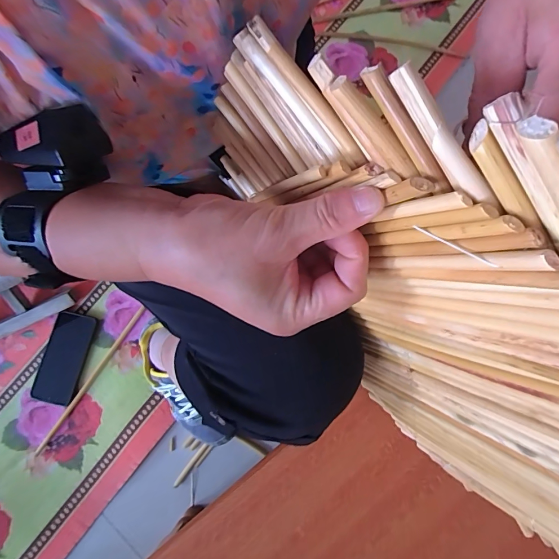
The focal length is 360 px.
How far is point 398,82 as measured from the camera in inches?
5.15

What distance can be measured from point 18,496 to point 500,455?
30.07 inches

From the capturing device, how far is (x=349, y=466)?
1.453 feet

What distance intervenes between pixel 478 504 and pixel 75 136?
53.0 cm

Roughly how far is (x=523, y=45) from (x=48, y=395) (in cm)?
80.2

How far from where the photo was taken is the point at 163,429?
0.671m

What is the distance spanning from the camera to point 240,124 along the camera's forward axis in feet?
0.829

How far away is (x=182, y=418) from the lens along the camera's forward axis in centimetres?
63.2

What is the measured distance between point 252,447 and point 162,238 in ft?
1.895

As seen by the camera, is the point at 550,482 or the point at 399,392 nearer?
the point at 550,482

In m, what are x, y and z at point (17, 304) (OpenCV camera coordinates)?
(-0.478, 0.043, 0.682)

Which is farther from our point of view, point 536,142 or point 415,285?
point 415,285

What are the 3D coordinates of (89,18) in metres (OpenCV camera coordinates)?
(-0.094, -0.130, 0.179)

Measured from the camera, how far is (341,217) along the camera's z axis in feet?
0.545

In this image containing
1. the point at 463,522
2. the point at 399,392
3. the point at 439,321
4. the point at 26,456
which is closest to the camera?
the point at 439,321

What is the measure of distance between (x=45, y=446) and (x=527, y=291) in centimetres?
79.2

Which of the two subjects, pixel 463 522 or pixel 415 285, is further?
pixel 463 522

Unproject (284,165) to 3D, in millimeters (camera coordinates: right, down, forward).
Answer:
(4, -81, 254)

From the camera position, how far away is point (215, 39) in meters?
0.218

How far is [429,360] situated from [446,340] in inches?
1.76

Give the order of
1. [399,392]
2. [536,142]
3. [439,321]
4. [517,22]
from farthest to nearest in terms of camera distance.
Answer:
[399,392] > [439,321] > [517,22] > [536,142]

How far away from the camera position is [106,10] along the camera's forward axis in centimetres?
17.4

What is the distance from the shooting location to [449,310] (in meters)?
0.184
